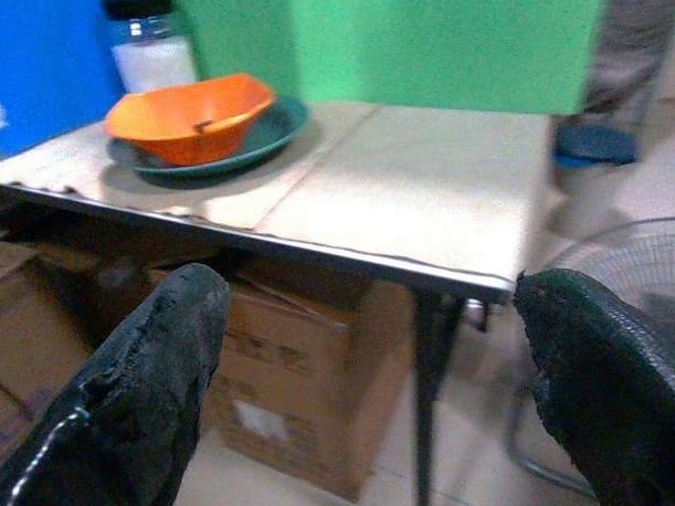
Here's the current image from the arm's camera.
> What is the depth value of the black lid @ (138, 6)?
roughly 23.9 in
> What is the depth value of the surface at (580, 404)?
roughly 3.0 in
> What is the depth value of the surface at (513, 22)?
roughly 20.0 in
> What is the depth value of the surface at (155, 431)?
roughly 2.7 in
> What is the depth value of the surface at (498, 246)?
roughly 13.4 in
